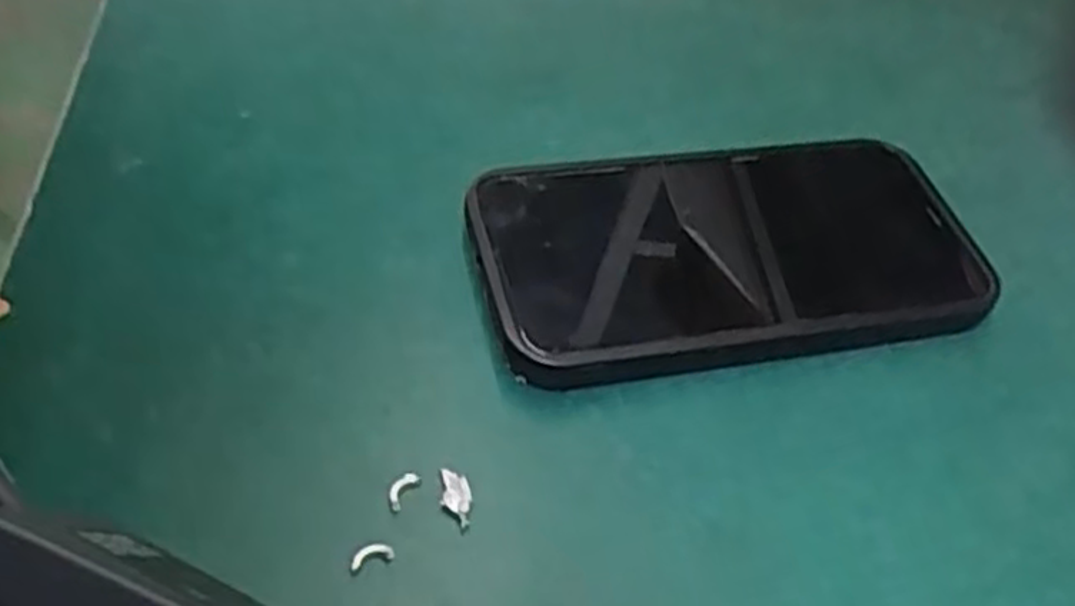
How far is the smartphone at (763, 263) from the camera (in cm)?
31.6
